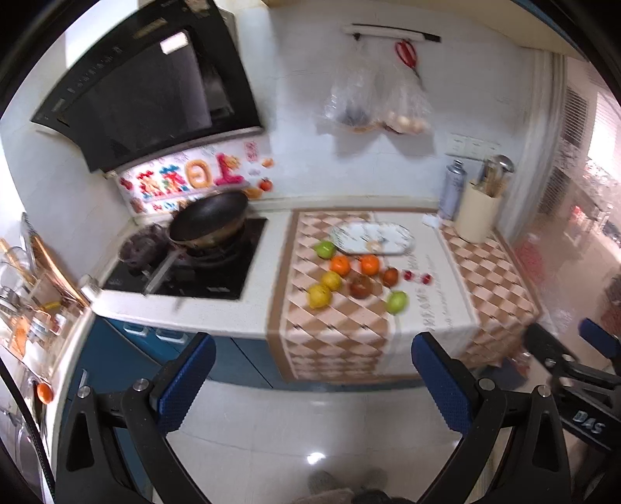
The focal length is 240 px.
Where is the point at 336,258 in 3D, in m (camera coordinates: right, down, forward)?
(0.067, -0.013, 0.678)

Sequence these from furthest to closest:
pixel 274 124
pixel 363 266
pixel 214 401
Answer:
pixel 214 401, pixel 274 124, pixel 363 266

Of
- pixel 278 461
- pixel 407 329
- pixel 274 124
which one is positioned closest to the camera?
pixel 407 329

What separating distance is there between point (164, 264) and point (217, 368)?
0.582m

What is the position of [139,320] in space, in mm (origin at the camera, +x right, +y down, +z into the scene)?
(-567, 187, 614)

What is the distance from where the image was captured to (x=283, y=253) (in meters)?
0.775

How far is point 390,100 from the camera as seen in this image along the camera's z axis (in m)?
0.579

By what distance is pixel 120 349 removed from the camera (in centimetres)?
76.3

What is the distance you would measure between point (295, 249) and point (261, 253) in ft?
0.377

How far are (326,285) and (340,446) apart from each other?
90.2 centimetres

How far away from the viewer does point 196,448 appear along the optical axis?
0.888 meters

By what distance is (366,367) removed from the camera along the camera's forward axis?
26.38 inches

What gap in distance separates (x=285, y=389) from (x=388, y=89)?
4.441 ft

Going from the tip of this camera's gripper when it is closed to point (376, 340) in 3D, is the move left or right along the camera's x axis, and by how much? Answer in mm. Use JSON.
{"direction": "right", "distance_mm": 159}

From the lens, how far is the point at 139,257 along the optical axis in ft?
2.548

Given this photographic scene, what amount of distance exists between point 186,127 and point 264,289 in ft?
1.730

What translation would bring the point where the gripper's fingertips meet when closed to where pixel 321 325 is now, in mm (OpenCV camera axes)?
(22, 120, 444)

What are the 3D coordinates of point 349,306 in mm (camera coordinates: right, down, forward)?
(97, 112, 612)

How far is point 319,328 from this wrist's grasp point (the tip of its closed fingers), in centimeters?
45.8

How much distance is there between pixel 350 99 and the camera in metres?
0.553

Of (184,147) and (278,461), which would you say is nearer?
(184,147)

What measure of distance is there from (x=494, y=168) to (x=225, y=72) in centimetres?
88.7

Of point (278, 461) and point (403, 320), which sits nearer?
point (403, 320)

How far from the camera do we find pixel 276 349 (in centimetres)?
60.6

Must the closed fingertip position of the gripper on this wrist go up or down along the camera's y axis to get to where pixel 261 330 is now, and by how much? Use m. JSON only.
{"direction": "down", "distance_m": 0.137}

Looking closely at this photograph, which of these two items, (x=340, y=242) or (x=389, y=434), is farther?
(x=389, y=434)

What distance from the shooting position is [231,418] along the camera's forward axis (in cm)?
103.7
